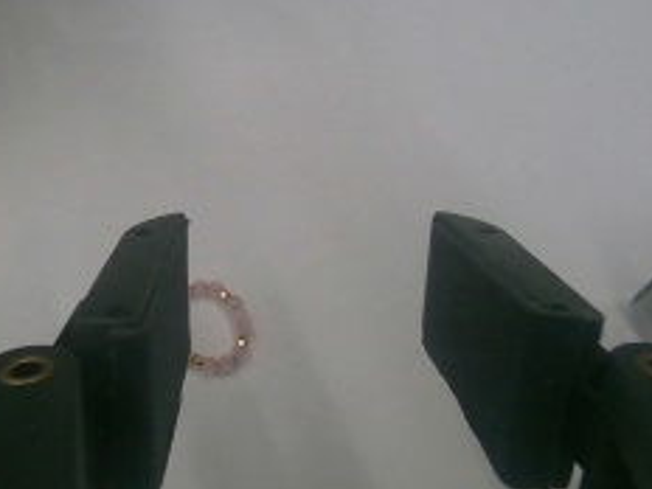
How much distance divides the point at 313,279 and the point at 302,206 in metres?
0.026

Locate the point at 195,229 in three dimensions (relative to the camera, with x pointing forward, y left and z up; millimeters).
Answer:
(190, 41, 5)

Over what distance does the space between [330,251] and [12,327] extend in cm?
9.7

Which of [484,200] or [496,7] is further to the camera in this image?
[496,7]

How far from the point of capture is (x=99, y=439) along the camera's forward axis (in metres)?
0.068

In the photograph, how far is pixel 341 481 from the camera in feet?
0.515

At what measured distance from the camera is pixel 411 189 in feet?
0.673

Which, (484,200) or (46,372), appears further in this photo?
(484,200)

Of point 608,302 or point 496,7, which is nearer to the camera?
point 608,302

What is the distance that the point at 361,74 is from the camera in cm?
23.0

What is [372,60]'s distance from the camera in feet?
0.769

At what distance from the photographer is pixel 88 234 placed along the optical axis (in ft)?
0.605

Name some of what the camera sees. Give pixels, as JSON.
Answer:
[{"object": "bracelet", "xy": [217, 330]}]

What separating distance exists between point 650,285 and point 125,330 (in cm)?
14.9

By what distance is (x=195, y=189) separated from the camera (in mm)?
197

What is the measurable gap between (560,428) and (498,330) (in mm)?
13

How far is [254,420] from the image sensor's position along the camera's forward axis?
0.162m

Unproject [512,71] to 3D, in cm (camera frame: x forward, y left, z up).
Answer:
(23.7, -6.9, 6.5)
